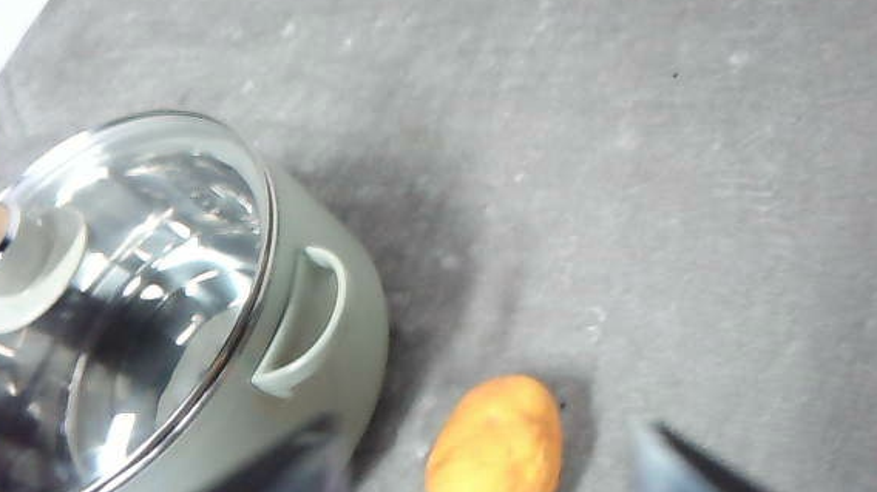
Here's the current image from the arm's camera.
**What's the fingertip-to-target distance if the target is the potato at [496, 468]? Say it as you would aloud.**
twenty centimetres

